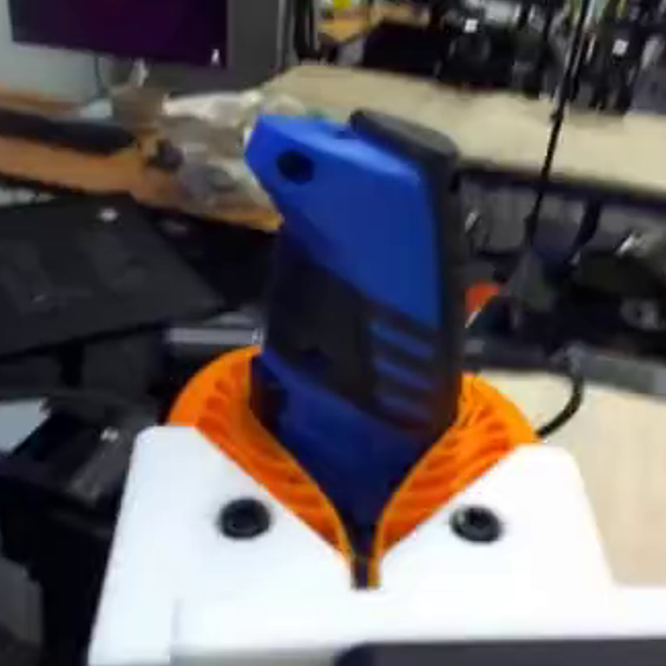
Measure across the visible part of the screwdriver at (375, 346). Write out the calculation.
True span ~ 4.3 cm
Endpoints: (262, 349), (461, 344)
Span in pixels = sqrt((461 - 262)**2 + (349 - 344)**2) = 199 px
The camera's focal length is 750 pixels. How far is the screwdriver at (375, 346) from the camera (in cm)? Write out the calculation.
Distance = focal length * true span / span in pixels = 750 * 4.3 / 199 = 16.2 cm
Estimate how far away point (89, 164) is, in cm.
152.9
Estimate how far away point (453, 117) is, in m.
2.23
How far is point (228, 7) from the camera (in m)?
1.65
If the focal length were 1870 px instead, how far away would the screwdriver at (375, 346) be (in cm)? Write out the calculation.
Distance = focal length * true span / span in pixels = 1870 * 4.3 / 199 = 40.4 cm
